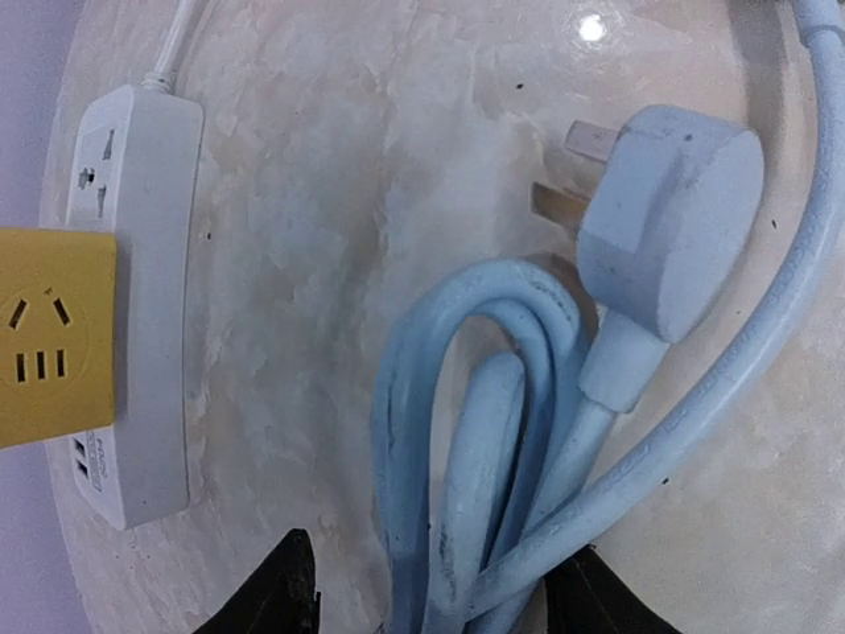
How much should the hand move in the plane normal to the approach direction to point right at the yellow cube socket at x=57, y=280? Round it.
10 cm to the left and 5 cm up.
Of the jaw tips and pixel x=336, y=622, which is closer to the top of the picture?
The jaw tips.
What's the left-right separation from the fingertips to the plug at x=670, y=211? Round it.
3 cm to the right.
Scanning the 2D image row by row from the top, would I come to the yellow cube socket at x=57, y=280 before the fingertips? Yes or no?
Yes.
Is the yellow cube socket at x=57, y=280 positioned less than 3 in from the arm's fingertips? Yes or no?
No.
